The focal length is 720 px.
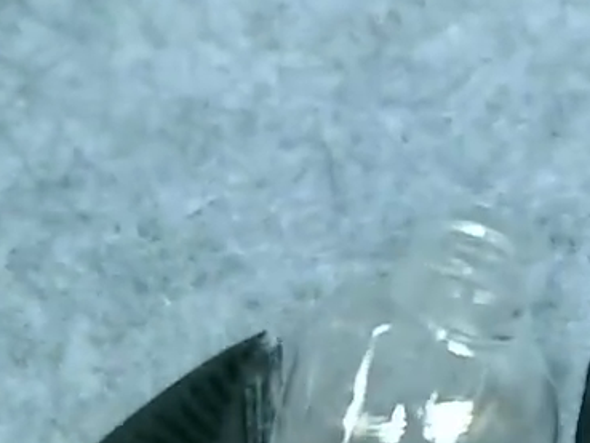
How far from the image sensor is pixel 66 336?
134 millimetres

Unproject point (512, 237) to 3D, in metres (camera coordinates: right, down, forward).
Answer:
(0.036, 0.003, 0.117)

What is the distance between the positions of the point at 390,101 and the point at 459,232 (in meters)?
0.025

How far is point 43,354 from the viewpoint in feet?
0.448

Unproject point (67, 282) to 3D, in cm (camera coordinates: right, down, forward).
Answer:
(-3.9, 1.1, 12.9)

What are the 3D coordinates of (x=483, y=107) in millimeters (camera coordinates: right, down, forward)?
(28, -17, 107)

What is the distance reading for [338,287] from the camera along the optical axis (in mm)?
124

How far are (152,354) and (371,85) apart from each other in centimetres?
6.4

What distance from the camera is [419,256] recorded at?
0.390ft

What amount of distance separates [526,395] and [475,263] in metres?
0.026

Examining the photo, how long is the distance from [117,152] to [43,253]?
0.079 feet

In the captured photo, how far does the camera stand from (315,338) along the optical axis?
0.124 meters

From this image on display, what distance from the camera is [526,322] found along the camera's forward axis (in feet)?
0.394

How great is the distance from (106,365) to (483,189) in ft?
0.248

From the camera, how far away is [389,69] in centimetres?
10.6

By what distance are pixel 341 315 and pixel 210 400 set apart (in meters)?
0.027

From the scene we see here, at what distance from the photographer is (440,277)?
0.118m

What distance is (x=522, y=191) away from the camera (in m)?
0.113
